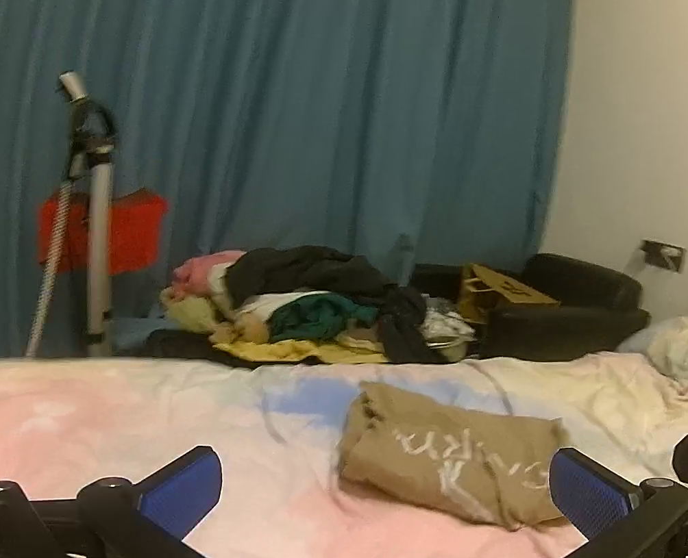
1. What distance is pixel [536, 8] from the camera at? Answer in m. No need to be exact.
2.04 m.
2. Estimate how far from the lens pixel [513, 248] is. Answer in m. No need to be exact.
2.22 m.
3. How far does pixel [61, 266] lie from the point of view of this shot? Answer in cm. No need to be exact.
121 cm.
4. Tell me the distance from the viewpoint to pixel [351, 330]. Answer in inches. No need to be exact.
59 in.
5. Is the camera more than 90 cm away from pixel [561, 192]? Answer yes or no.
Yes.
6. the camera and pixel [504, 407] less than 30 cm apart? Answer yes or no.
No.
